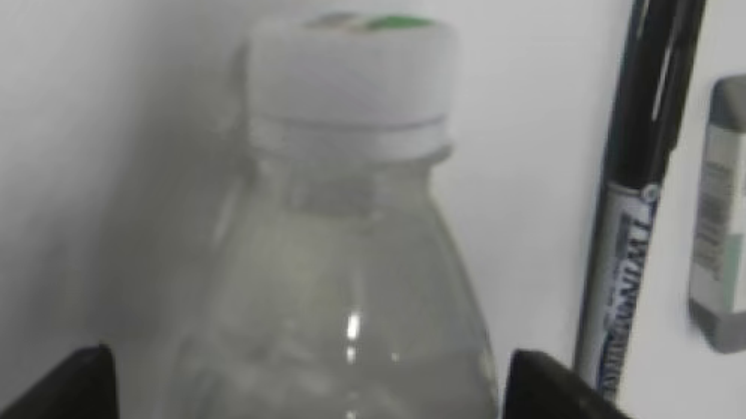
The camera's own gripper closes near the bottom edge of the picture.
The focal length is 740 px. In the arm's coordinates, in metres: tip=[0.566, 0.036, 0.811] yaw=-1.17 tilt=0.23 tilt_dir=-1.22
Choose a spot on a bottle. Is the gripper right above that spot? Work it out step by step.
Bottle: pixel (332, 409)
Where the gripper would land: (266, 302)
Error right in the image ~ 0.012 m
Error up in the image ~ -0.020 m
Image right, in the arm's axes = (cos(yaw), sin(yaw)) = (cos(-1.17), sin(-1.17)) = (0.390, -0.921)
Image up, in the arm's axes = (-sin(yaw), cos(yaw)) = (0.921, 0.390)
Move = error right * image right + error up * image up = 0.012 * (0.390, -0.921) + (-0.020) * (0.921, 0.390) = (-0.014, -0.019) m
New position = tip + move = (0.566, 0.036) + (-0.014, -0.019) = (0.552, 0.017) m
Distance to move = sqrt((-0.014)**2 + (-0.019)**2) = 0.024 m
Lined up (within 0.02 m)? 0.024 >= 0.02, so no
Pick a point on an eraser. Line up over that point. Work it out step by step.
Eraser: pixel (730, 296)
Where the gripper would land: (266, 302)
Error right in the image ~ 0.108 m
Error up in the image ~ -0.009 m
Image right, in the arm's axes = (cos(yaw), sin(yaw)) = (cos(-1.17), sin(-1.17)) = (0.390, -0.921)
Image up, in the arm's axes = (-sin(yaw), cos(yaw)) = (0.921, 0.390)
Move = error right * image right + error up * image up = 0.108 * (0.390, -0.921) + (-0.009) * (0.921, 0.390) = (0.034, -0.103) m
New position = tip + move = (0.566, 0.036) + (0.034, -0.103) = (0.600, -0.067) m
Distance to move = sqrt(0.034**2 + (-0.103)**2) = 0.108 m
Lined up before the move (within 0.02 m)? 0.108 >= 0.02, so no
